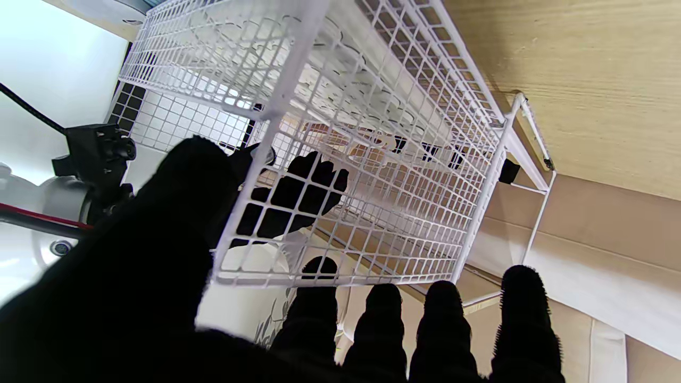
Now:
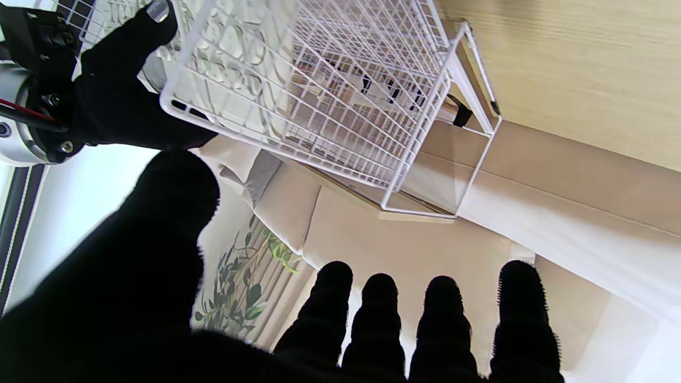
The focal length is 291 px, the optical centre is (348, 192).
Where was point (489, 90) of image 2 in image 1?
[543, 150]
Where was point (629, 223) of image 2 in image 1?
out of view
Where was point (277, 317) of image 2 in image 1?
out of view
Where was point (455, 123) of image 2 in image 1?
[502, 180]
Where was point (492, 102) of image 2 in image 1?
[546, 160]
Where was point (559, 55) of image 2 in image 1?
[640, 121]
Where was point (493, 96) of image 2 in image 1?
[548, 154]
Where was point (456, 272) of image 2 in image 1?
hidden
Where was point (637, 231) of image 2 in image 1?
out of view
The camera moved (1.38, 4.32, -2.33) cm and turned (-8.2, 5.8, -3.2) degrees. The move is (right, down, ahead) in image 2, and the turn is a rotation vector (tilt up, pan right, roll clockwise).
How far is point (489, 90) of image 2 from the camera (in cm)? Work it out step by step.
In image 1: (543, 150)
Lens distortion: small
Corrected for the turn = (543, 150) rotated by (8.2, -5.8, 3.2) degrees = (511, 120)
Parallax in y = 120 - 90 = 30 px
Pixels from centre = 120 - 192 = -72 px
Depth = (focal length * move down - pixels from centre * move ahead) / parallax = (291 * 4.32 - (-72) * (-2.33)) / 30 = (1257.12 - 167.76) / 30 = 1089.36 / 30 = 36.3 cm
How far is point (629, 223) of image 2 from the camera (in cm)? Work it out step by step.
In image 1: out of view, so can't triangulate
Depth ~ 36.5 cm
